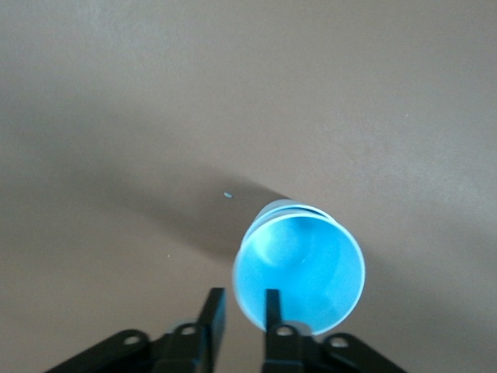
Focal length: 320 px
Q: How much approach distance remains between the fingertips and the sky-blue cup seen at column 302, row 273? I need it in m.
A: Moving straight along its axis, the tool tip reaches the level of the sky-blue cup seen at column 302, row 273 after 0.111 meters.
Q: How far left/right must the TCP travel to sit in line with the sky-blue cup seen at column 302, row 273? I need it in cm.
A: The lateral offset of the sky-blue cup seen at column 302, row 273 from the gripper fingertips is 4.3 centimeters to the right.
